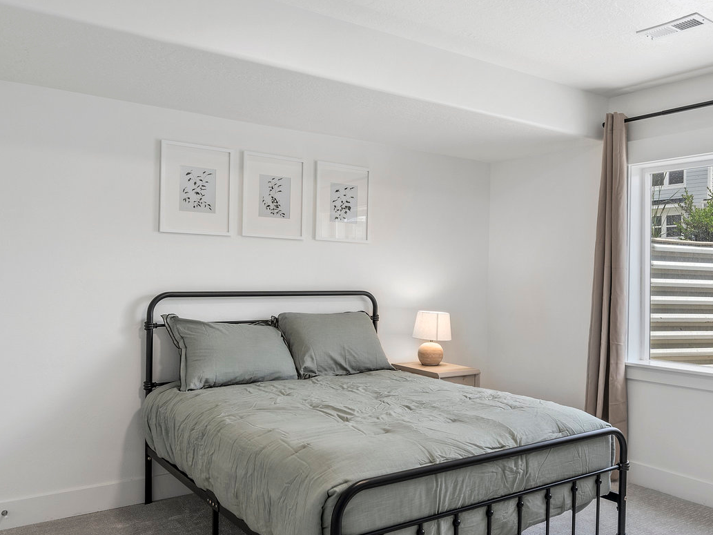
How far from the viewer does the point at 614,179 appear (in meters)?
4.04

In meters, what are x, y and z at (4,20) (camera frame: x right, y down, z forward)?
(-1.26, -0.90, 2.73)

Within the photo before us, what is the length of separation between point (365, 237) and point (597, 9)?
2.23 meters

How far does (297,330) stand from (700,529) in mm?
2415

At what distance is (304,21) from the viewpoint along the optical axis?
3.15m

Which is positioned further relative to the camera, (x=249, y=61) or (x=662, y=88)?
(x=662, y=88)

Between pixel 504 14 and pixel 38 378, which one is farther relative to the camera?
pixel 38 378

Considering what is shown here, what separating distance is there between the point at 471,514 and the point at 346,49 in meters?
2.14

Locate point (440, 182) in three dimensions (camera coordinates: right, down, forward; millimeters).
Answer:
(636, -623, 4986)

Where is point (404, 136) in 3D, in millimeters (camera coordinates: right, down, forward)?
(324, -840, 4387)

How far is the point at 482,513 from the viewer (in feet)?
7.95

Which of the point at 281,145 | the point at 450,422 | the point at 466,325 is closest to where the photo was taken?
the point at 450,422

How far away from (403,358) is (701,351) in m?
1.99

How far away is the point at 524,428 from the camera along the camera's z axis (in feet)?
8.76

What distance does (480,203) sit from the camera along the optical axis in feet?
17.0

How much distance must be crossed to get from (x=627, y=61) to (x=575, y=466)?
86.9 inches

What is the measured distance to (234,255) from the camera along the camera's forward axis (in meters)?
4.21

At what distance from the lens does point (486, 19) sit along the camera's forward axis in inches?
123

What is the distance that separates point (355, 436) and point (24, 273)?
2.04 m

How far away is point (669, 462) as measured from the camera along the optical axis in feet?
12.4

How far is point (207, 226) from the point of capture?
4.11 meters

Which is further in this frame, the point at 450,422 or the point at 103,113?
the point at 103,113

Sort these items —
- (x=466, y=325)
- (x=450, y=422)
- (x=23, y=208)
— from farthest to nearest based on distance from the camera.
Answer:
(x=466, y=325), (x=23, y=208), (x=450, y=422)
